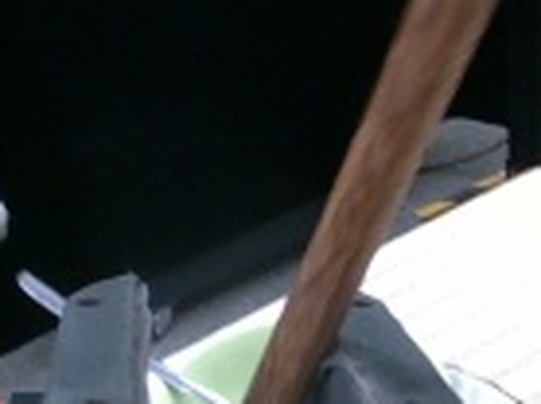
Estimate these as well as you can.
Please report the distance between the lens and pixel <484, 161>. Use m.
Approximately 1.76m.
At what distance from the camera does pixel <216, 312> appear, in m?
Pixel <216, 312> sits about 1.58m away.
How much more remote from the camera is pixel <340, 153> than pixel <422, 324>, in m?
My estimate is 1.18m.
